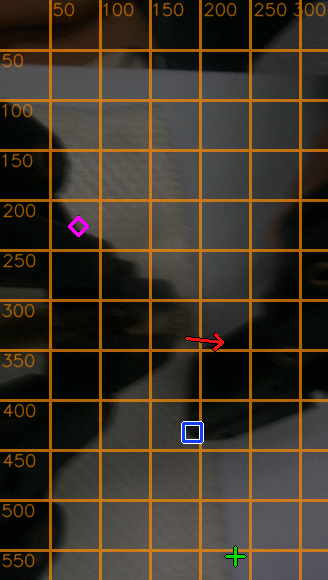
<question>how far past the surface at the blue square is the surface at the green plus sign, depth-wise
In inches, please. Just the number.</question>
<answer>1</answer>
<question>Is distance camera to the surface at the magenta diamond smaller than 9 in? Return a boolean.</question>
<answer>True</answer>
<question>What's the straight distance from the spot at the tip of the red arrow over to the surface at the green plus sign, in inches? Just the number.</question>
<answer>4</answer>
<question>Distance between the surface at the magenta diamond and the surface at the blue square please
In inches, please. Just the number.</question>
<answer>3</answer>
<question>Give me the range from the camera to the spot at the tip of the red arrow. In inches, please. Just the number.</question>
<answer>4</answer>
